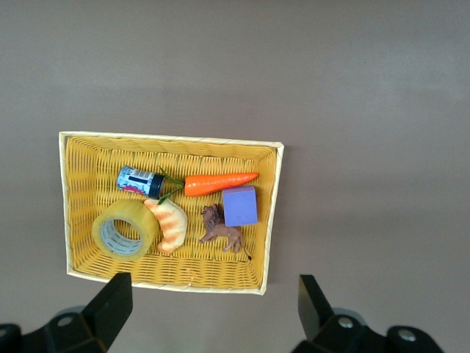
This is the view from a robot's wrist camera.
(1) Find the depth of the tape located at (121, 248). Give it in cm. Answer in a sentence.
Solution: Seen from the camera, the tape located at (121, 248) lies at a depth of 55 cm.
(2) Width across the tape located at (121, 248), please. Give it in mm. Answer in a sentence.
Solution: For the tape located at (121, 248), the width is 120 mm.
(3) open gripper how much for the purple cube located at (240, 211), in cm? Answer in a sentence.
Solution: A gripper closing on the purple cube located at (240, 211) needs an opening of about 6 cm.
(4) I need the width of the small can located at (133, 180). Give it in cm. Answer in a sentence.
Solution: The breadth of the small can located at (133, 180) is about 4 cm.
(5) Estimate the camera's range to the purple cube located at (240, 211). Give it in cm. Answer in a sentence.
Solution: Looking through the camera, the purple cube located at (240, 211) is about 51 cm away.
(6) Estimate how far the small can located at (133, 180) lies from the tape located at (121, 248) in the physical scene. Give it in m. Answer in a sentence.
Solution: The distance from the tape located at (121, 248) to the small can located at (133, 180) is 0.14 m.
